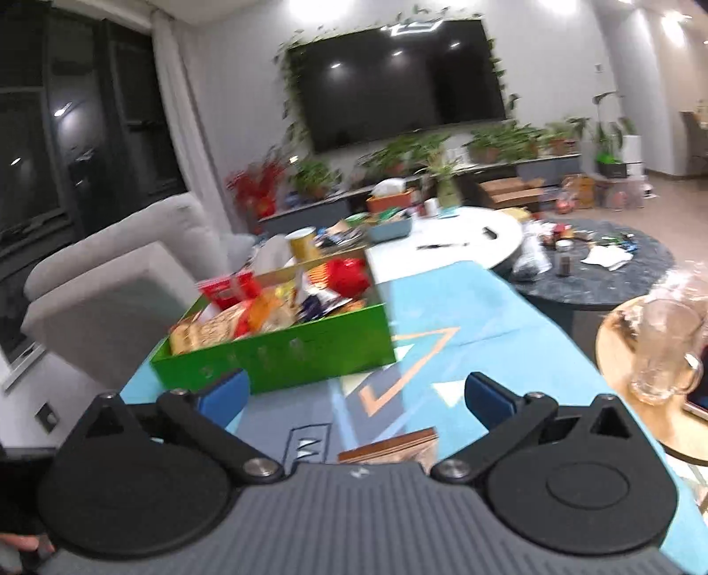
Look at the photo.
Please report the distance between the lens and the spot at 155,90. Give it in centimetres. Leave out the unit. 175
Report the point-to-point distance between the spot at 105,422 and the spot at 240,224. Give it in centimetres. Leave out the unit. 262
Is the camera more than 100 cm away from the spot at 556,210? yep
The spot at 552,390 is less than 16 cm from camera, true? nope
Guess how far the spot at 486,147 is from the lens. Give it in centimetres. Leave out the unit. 221
Need depth of the spot at 301,94 from the camera. Give it in centimetres. Leave out the unit. 214
